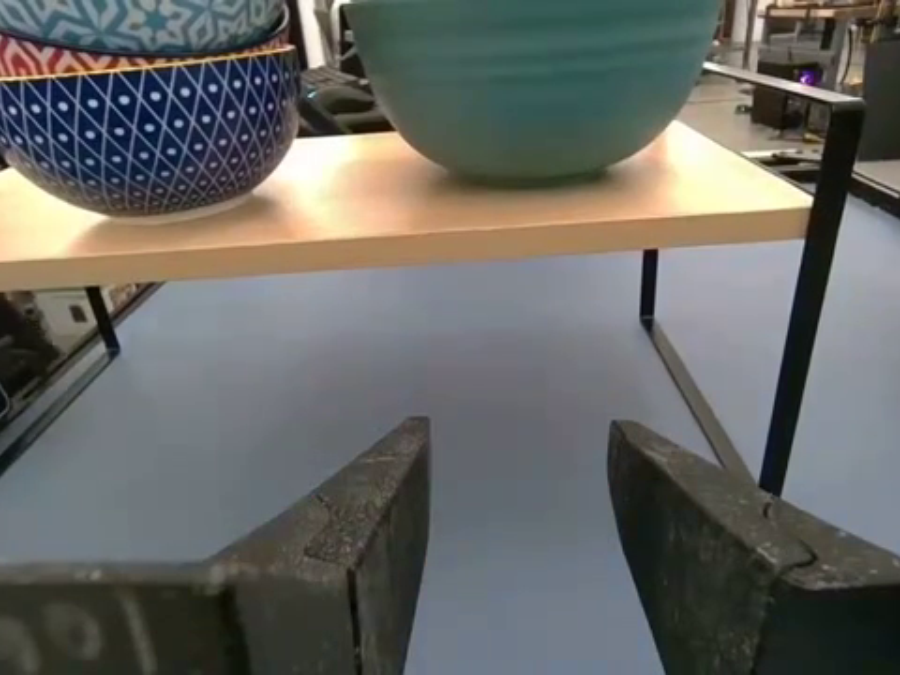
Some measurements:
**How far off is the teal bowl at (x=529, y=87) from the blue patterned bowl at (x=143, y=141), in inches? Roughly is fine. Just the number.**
6

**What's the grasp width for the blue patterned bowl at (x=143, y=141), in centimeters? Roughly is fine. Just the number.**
6

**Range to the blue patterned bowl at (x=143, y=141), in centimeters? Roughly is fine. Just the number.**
22

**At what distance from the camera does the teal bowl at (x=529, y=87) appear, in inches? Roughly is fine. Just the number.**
9

